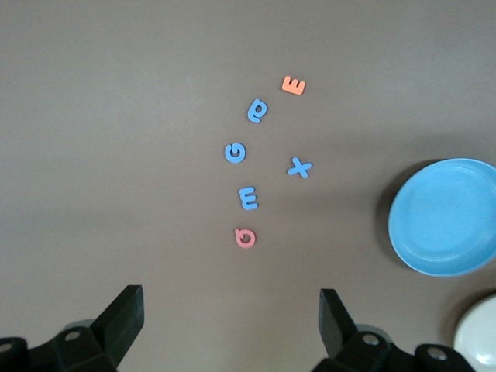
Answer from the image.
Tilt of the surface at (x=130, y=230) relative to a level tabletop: 0°
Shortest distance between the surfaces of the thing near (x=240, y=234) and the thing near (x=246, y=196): 35mm
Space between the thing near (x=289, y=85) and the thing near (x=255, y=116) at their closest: 35mm
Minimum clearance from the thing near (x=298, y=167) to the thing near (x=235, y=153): 72mm
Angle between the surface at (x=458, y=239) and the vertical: 88°
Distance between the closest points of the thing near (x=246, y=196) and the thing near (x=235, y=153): 42mm
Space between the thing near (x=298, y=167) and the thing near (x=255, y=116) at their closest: 78mm
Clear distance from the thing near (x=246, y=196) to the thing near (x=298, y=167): 60mm
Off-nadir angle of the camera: 13°
